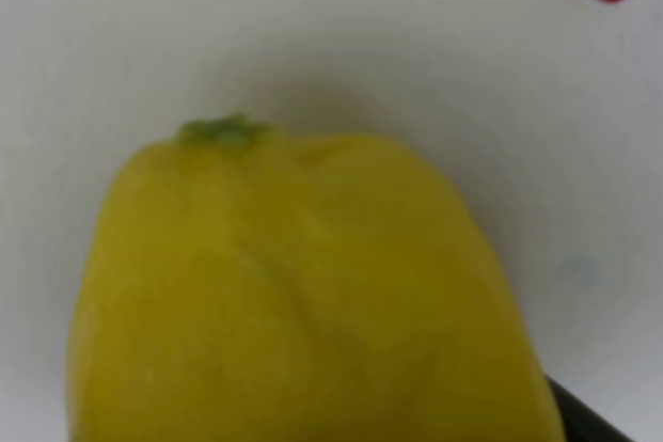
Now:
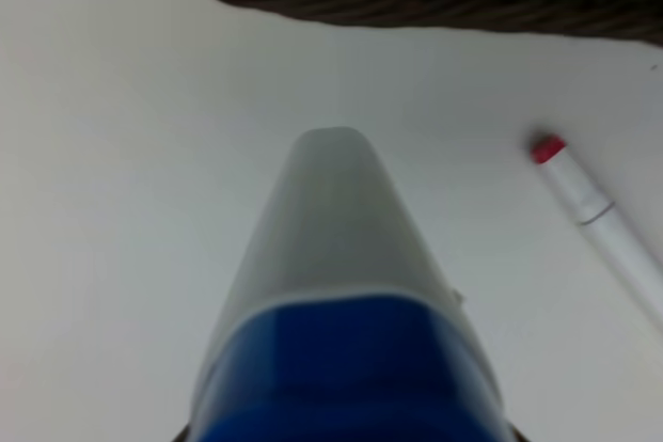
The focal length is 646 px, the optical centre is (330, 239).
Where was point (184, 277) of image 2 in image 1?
out of view
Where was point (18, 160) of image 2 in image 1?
out of view
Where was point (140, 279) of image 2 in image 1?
out of view
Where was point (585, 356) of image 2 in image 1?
out of view
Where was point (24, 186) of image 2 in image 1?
out of view
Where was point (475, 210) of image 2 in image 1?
out of view
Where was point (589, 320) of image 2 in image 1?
out of view
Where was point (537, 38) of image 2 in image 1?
out of view
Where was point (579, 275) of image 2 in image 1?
out of view
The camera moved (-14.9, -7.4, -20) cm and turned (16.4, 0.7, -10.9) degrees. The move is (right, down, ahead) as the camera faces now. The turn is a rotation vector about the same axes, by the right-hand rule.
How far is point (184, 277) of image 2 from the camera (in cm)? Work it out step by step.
In image 1: out of view, so can't triangulate
Estimated depth ≈ 29.9 cm
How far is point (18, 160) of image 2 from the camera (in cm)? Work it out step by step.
In image 1: out of view, so can't triangulate
Estimated depth ≈ 28.8 cm
